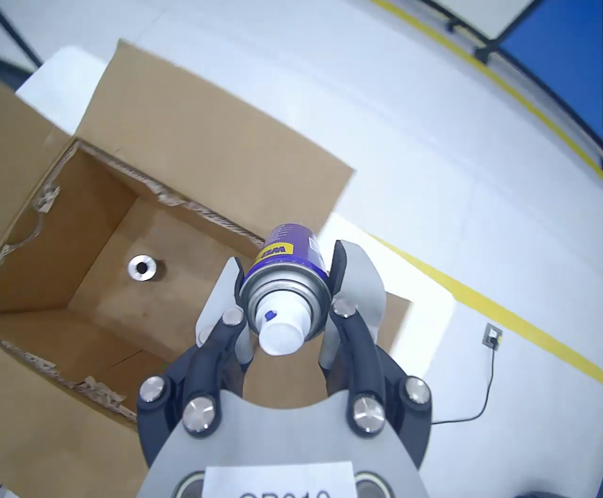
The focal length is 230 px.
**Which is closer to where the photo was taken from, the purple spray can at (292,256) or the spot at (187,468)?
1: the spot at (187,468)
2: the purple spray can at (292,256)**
1

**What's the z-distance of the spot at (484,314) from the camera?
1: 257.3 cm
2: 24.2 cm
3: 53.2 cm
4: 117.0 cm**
4

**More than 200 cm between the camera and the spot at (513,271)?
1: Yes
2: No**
2

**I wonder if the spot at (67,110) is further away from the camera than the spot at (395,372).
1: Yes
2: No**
1

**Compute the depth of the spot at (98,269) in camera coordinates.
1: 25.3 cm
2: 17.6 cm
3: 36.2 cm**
3

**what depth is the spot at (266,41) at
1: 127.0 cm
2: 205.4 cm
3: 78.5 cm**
1

